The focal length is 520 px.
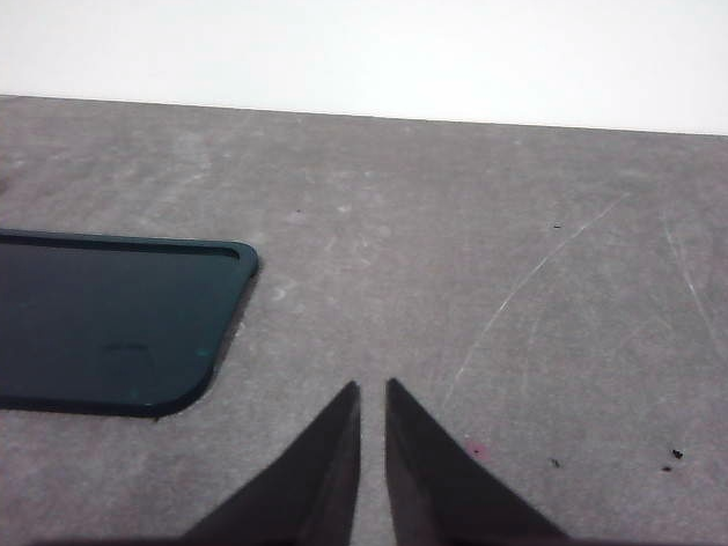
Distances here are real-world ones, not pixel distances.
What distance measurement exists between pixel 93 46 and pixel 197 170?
0.955 ft

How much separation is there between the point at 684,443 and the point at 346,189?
13.50 inches

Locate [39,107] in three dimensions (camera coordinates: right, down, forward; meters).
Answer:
(-0.412, -0.212, 0.672)

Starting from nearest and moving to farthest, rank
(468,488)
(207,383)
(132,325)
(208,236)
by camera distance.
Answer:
1. (468,488)
2. (207,383)
3. (132,325)
4. (208,236)

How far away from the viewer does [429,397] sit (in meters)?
0.280

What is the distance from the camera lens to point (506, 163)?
0.571m

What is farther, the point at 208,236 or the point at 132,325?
the point at 208,236

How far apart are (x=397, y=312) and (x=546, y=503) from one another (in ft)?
0.483

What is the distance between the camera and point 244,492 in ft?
0.253

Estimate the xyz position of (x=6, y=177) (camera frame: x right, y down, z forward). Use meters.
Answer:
(-0.333, -0.089, 0.492)

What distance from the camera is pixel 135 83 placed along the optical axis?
0.686 meters

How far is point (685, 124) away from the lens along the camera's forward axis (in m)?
0.653

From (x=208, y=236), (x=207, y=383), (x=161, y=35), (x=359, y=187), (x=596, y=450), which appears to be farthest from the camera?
(x=161, y=35)

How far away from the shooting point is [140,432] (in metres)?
0.256

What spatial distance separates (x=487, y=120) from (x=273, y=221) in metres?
0.364

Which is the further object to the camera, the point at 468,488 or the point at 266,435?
the point at 266,435

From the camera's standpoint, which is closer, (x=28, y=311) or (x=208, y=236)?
(x=28, y=311)

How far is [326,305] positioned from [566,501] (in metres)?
0.180

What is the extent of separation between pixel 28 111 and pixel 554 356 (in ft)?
2.236

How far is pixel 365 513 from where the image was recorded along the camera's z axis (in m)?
0.224

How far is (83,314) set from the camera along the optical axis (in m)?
0.324

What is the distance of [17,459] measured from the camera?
240 millimetres

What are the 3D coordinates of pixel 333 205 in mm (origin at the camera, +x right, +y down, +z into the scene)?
(-27, -61, 471)
